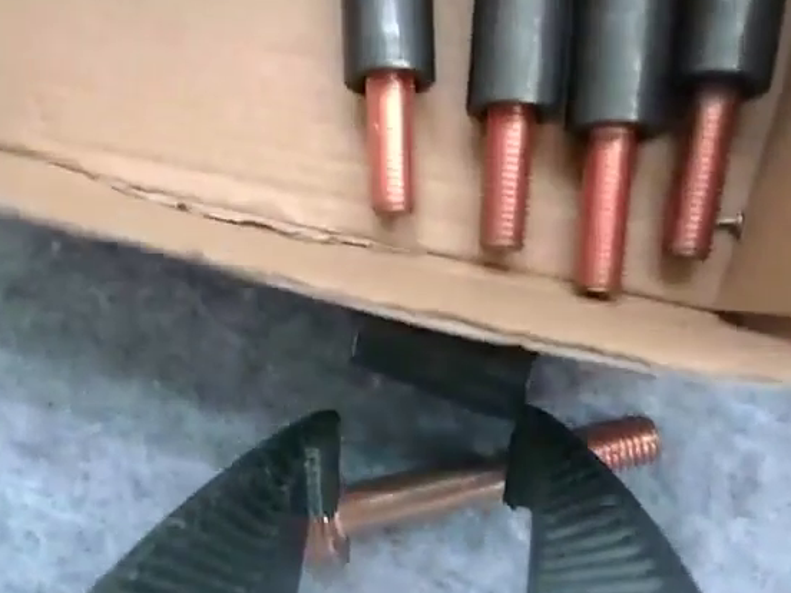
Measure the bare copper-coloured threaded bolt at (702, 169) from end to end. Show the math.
Real size: about 3.2 cm
Opposite edges: (684, 256), (719, 87)
Size in the image = sqrt((719 - 684)^2 + (256 - 87)^2) = 173 px
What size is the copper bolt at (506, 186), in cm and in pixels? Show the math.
Real size: about 2.8 cm
Opposite edges: (504, 253), (510, 104)
Size in the image = sqrt((510 - 504)^2 + (253 - 104)^2) = 149 px
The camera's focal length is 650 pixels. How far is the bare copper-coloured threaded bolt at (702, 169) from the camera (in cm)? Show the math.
Distance from the camera = focal length * real size / size in the image = 650 * 3.2 / 173 = 12.0 cm
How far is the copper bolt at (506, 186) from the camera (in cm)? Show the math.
Distance from the camera = focal length * real size / size in the image = 650 * 2.8 / 149 = 12.2 cm
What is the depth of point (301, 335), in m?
0.146
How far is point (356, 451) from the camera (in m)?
0.144
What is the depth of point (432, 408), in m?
0.141
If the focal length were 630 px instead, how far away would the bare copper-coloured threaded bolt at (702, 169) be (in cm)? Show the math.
Distance from the camera = focal length * real size / size in the image = 630 * 3.2 / 173 = 11.7 cm
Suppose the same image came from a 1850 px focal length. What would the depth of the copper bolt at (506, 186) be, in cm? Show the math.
Distance from the camera = focal length * real size / size in the image = 1850 * 2.8 / 149 = 34.8 cm
